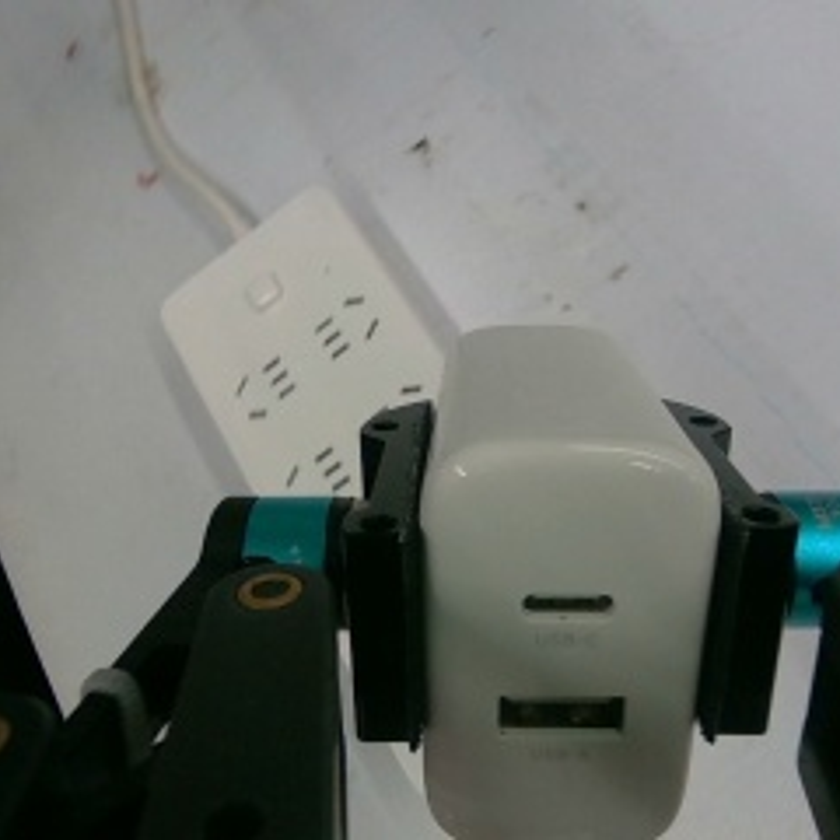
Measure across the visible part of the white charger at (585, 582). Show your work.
True size ≈ 2.9 cm
Edge pixels: (427, 579), (710, 585)
Size in the image = sqrt((710 - 427)^2 + (585 - 579)^2) = 283 px
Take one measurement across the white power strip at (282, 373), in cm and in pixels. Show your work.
True size ≈ 8.6 cm
Edge pixels: (213, 420), (400, 296)
Size in the image = sqrt((400 - 213)^2 + (420 - 296)^2) = 224 px
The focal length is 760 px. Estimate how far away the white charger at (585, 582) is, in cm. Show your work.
Distance = focal length * true size / size in the image = 760 * 2.9 / 283 = 7.8 cm
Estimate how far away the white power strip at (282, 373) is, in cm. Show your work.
Distance = focal length * true size / size in the image = 760 * 8.6 / 224 = 29.2 cm
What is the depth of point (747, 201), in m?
0.281
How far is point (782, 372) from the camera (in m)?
0.266
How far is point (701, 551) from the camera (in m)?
0.075
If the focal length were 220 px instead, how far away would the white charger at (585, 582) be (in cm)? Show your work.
Distance = focal length * true size / size in the image = 220 * 2.9 / 283 = 2.3 cm
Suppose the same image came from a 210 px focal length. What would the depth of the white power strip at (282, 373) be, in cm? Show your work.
Distance = focal length * true size / size in the image = 210 * 8.6 / 224 = 8.1 cm
